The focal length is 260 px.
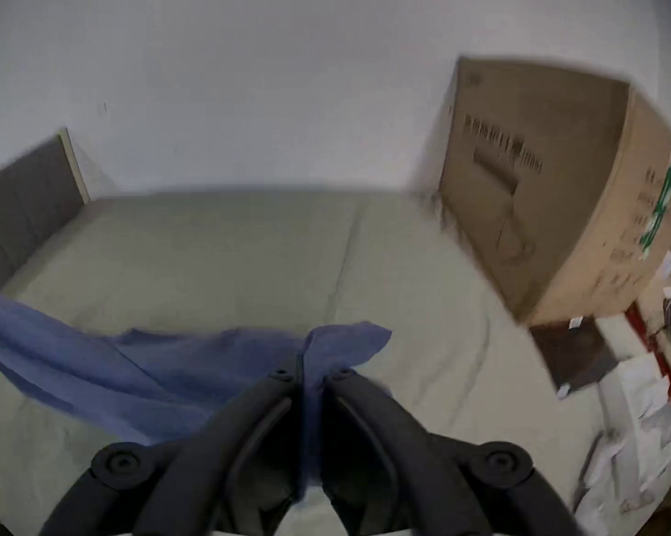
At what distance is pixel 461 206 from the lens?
0.731 meters

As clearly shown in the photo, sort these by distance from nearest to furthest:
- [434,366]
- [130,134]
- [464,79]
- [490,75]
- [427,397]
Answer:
[427,397]
[434,366]
[490,75]
[464,79]
[130,134]

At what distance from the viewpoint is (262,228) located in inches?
25.51

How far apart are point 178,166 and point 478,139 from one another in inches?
39.00

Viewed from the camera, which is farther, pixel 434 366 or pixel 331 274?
pixel 331 274

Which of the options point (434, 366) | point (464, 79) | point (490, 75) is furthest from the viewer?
point (464, 79)

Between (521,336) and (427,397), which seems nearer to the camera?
(427,397)

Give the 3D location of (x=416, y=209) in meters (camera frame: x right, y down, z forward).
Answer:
(0.249, -0.174, 0.767)

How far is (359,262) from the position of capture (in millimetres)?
563

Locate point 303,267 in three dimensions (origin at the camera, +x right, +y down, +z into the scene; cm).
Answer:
(-6.7, -0.2, 54.5)

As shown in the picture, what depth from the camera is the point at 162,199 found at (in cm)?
78.1

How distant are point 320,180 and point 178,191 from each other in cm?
54.1

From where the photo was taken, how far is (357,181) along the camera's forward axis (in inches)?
34.13

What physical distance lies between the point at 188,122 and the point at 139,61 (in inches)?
12.24

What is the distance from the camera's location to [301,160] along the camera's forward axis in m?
0.812

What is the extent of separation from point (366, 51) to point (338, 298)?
697 mm

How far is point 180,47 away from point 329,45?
0.475 meters

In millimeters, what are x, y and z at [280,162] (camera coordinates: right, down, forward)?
(-179, -353, 814)

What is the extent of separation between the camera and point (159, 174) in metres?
0.806

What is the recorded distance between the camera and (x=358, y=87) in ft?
2.171

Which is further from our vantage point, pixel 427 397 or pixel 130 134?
pixel 130 134

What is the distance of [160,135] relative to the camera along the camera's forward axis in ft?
2.325

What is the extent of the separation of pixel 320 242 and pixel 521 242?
0.452 meters
